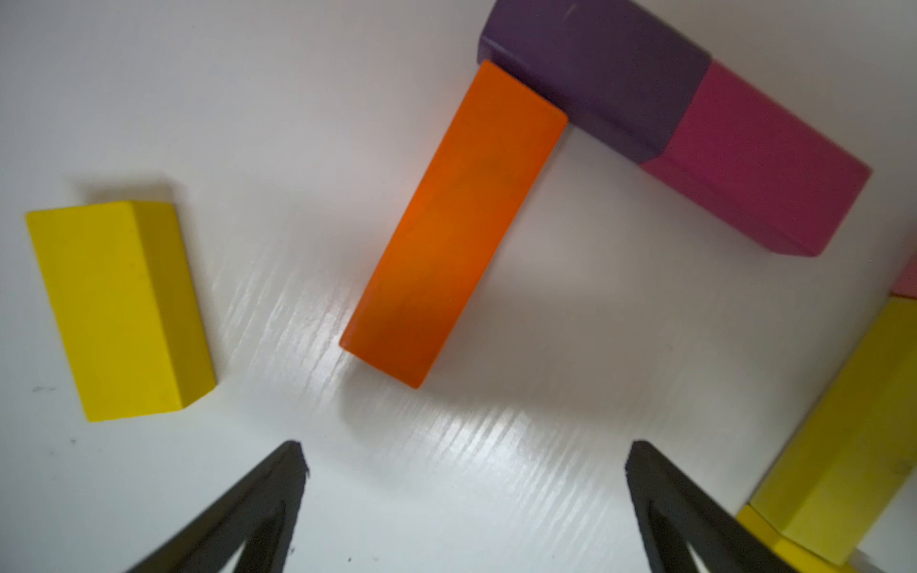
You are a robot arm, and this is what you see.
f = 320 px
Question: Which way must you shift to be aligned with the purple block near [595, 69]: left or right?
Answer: right

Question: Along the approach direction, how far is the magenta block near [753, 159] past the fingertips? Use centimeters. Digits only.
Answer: 4.0

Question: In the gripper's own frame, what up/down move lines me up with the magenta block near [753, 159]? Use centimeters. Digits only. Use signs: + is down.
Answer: -7.6

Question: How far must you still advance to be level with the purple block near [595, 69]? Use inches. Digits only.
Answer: 1.7

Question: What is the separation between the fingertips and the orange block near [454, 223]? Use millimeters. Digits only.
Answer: 68

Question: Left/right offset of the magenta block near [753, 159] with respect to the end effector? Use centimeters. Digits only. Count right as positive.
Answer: 8.7

